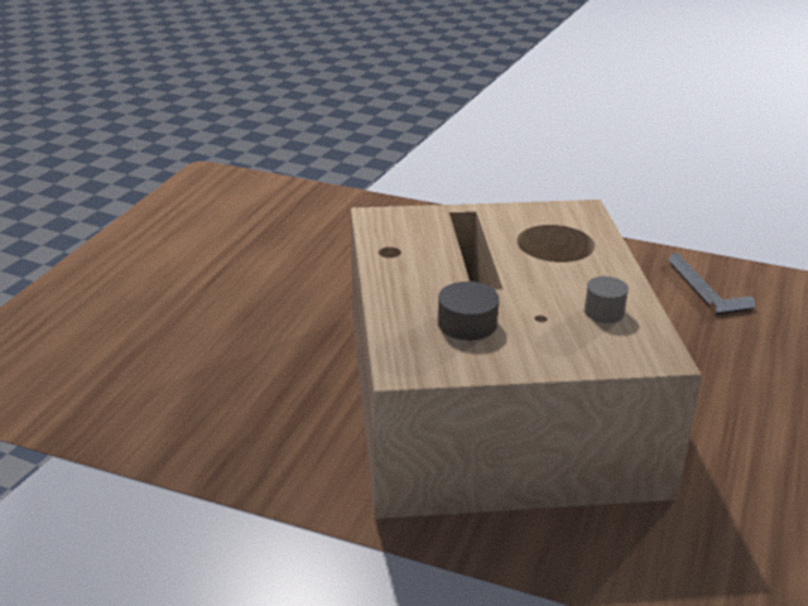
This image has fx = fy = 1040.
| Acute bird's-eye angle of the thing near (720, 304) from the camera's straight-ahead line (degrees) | 14 deg |
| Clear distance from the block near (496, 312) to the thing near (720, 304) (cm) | 6.0 centimeters |
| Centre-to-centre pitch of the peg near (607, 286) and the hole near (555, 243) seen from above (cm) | 5.8 centimeters |
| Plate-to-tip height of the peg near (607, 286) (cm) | 1.2 centimeters |
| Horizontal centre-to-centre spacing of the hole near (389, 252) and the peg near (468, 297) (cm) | 6.4 centimeters |
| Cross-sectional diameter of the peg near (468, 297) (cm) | 2.4 centimeters |
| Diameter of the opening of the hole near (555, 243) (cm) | 3.5 centimeters |
